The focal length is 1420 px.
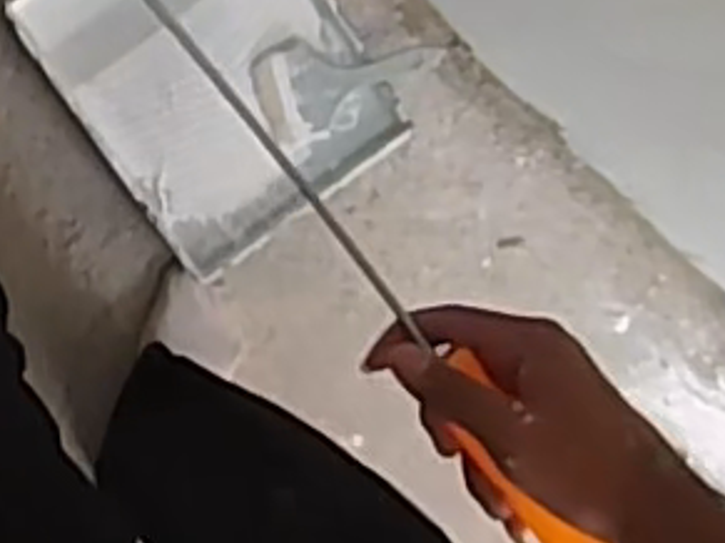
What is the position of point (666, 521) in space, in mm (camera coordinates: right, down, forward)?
(124, 102, 614)

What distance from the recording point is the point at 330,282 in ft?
5.01

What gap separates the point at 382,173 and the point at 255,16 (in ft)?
0.73

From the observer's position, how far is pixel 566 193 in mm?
1638

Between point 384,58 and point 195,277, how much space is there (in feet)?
1.00

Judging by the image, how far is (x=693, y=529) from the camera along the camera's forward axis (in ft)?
2.00

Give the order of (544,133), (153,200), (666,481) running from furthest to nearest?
(544,133) → (153,200) → (666,481)

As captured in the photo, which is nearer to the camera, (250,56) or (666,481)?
(666,481)

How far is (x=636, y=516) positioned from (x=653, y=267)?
1102 millimetres

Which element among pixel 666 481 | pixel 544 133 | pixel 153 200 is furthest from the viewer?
pixel 544 133

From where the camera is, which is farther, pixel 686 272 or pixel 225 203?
pixel 686 272

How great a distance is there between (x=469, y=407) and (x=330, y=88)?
0.91 meters

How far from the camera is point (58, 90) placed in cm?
141.2

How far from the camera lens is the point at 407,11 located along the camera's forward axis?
4.997ft

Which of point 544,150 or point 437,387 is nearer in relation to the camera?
point 437,387

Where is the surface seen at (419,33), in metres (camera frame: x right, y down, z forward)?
(0.062, -0.256, 1.532)

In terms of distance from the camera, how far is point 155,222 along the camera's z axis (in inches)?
56.99

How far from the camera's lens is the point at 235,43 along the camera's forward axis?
1.50 meters

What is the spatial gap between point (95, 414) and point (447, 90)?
0.52 meters

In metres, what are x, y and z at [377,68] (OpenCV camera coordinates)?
(0.016, -0.213, 1.493)

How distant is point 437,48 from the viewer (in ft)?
5.04

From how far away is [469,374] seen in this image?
0.64m

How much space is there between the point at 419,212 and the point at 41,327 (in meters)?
0.43
